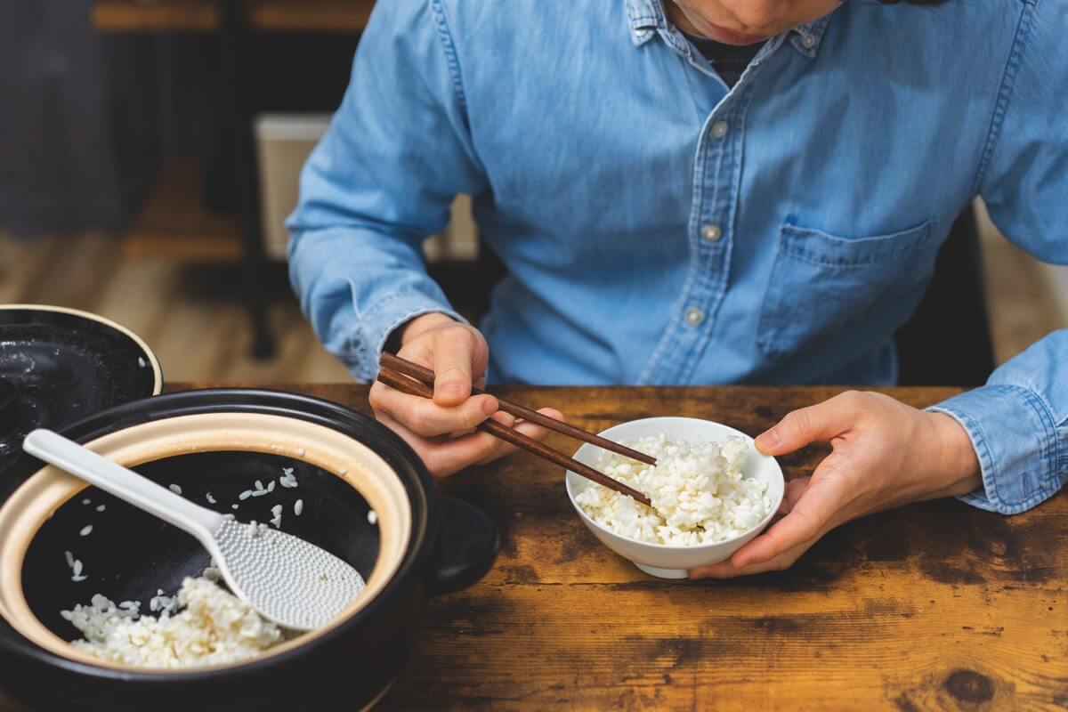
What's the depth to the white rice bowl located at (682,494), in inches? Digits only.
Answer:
35.7
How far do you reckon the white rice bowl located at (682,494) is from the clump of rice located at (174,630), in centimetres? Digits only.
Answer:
27.5
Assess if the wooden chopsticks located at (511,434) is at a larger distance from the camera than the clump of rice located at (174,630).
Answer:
yep
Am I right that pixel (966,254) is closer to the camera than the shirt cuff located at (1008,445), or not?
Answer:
nope
